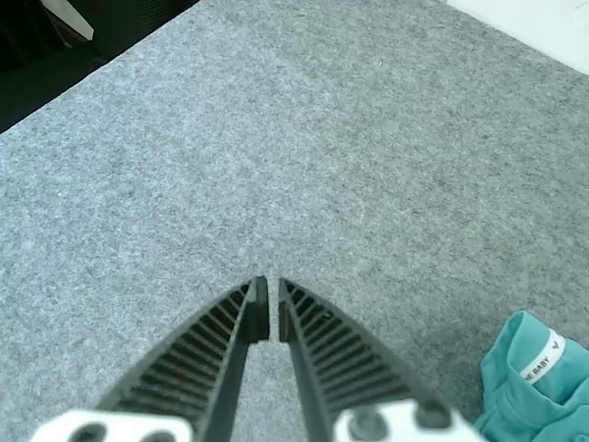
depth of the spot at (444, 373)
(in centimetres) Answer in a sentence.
In camera coordinates, the spot at (444, 373) has a depth of 27.9 centimetres.
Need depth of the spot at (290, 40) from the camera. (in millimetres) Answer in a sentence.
The spot at (290, 40) lies at roughly 414 millimetres from the camera.
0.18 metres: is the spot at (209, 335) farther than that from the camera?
no
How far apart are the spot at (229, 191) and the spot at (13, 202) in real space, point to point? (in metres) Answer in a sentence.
The 3D distance between the spot at (229, 191) and the spot at (13, 202) comes to 0.172 metres.
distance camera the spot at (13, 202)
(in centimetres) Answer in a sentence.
The spot at (13, 202) is at a depth of 33.3 centimetres.
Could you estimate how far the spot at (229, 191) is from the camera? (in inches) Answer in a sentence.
From where the picture was taken, the spot at (229, 191) is about 13.3 inches away.
